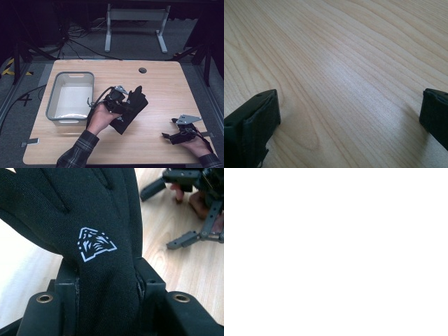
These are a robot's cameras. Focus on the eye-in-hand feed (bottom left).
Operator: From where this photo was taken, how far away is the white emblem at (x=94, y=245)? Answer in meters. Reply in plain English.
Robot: Roughly 0.087 meters.
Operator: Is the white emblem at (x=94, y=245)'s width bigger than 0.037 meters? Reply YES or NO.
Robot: NO
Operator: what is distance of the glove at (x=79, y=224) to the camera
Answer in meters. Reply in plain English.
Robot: It's about 0.090 meters away.
